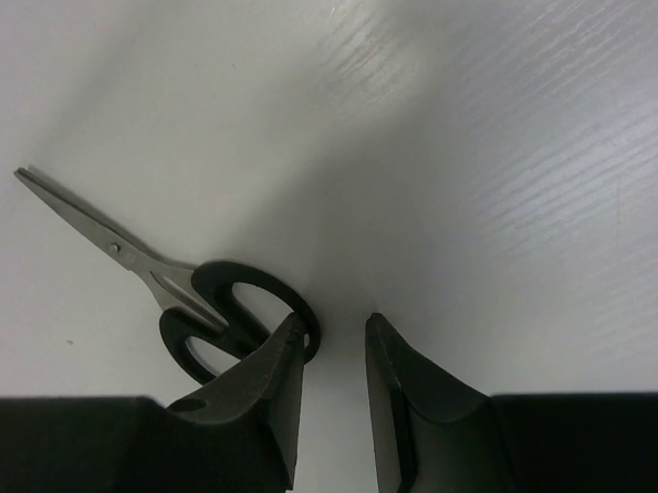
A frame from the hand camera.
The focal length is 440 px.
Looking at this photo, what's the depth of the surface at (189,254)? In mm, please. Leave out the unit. 148
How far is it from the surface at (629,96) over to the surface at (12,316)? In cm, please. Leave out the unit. 22.6
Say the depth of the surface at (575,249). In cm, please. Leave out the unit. 11.9
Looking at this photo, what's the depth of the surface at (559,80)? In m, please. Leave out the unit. 0.102
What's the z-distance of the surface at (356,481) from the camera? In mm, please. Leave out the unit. 184
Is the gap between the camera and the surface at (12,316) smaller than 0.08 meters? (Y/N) N.
